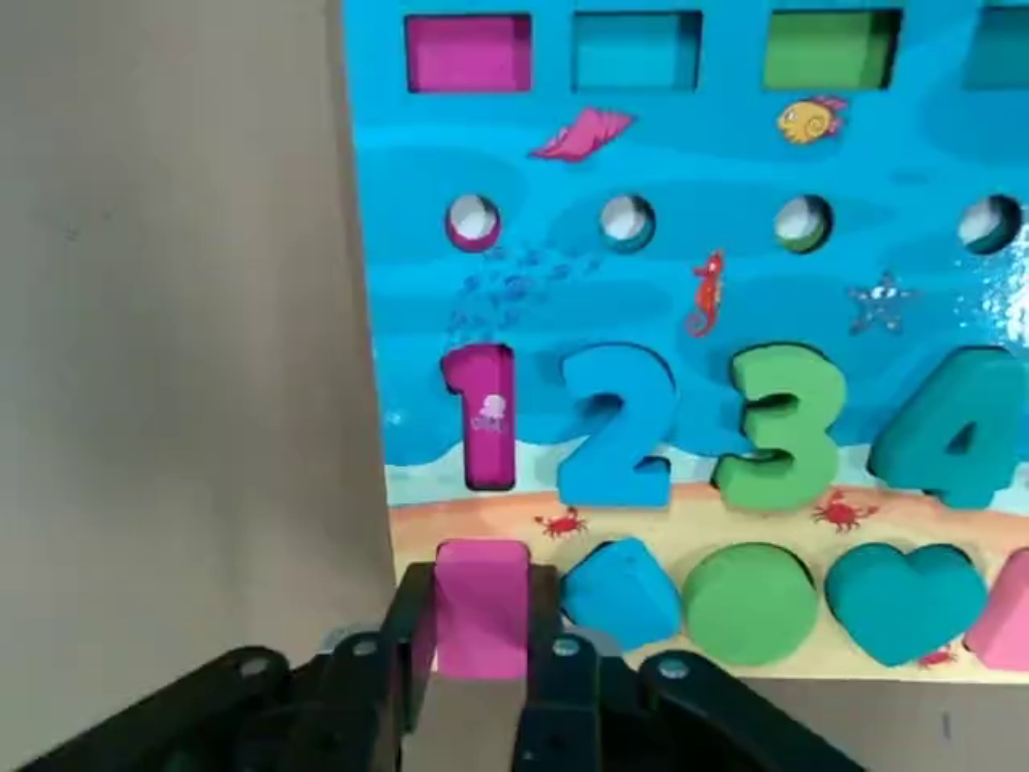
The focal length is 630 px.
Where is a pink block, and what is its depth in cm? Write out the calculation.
Pixel: (483, 607)
Opposite edges: (481, 539), (481, 677)
Size in the image = 677 - 539 = 138 px
Actual size ≈ 3.4 cm
Distance = focal length * actual size / size in the image = 630 * 3.4 / 138 = 15.5 cm
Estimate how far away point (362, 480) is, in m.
0.161
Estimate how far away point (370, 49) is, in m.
0.120
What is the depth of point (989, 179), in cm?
12.4
